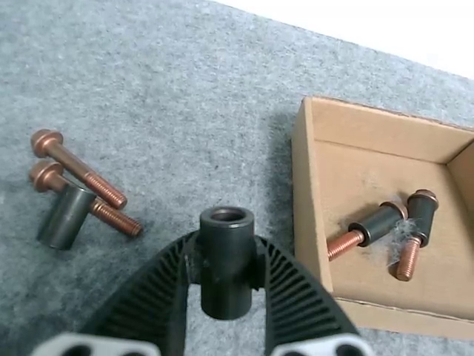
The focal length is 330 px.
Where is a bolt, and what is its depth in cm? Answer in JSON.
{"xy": [47, 141], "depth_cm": 21.1}
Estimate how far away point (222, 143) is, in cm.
25.8
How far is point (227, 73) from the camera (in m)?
0.317
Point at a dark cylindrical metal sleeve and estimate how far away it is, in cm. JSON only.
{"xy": [60, 229], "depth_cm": 17.7}
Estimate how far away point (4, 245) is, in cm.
17.8
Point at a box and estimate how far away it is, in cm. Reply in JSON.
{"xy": [361, 156], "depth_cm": 28.0}
